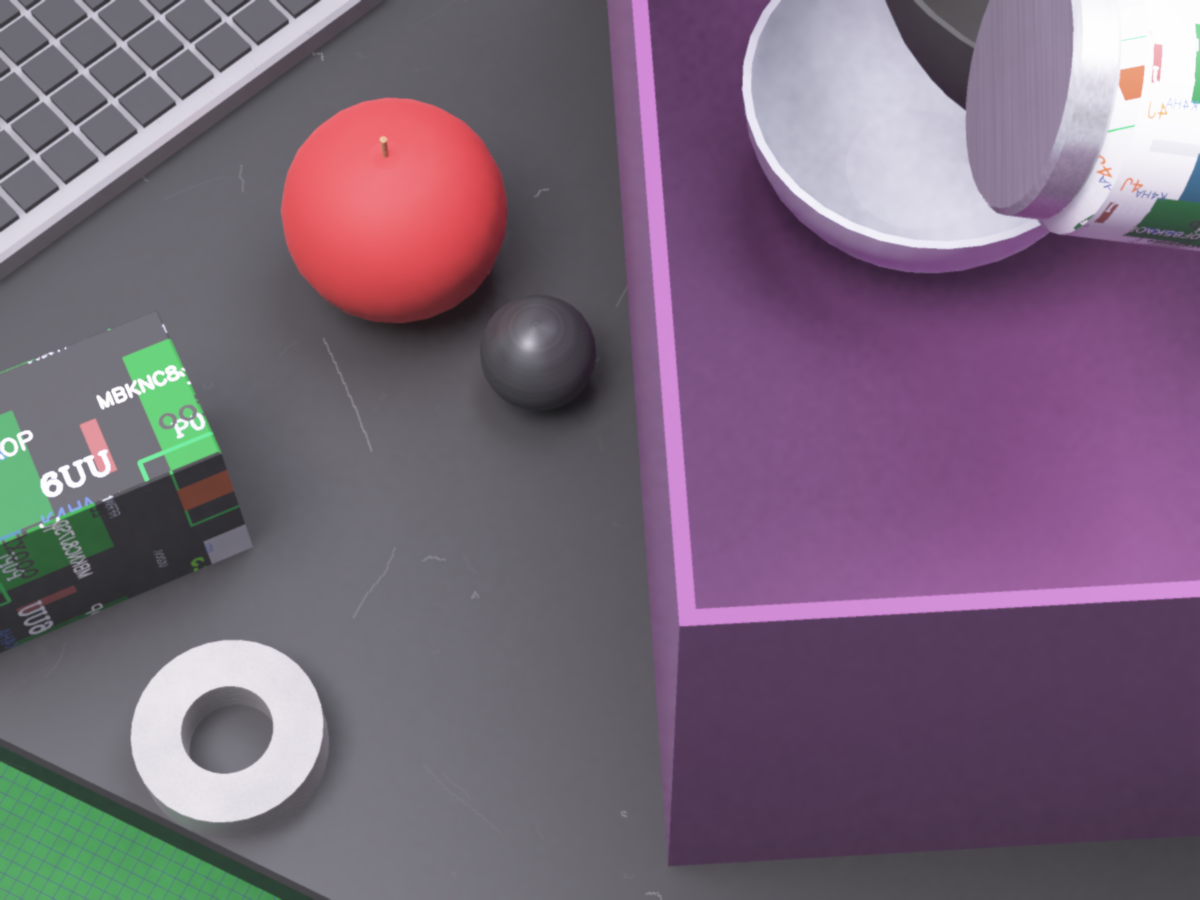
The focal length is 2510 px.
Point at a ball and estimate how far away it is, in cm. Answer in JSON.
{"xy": [537, 352], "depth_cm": 90.1}
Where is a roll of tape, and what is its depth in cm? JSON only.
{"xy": [207, 692], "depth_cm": 86.9}
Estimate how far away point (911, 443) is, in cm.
92.5
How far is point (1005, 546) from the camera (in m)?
0.907
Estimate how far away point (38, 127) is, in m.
0.973
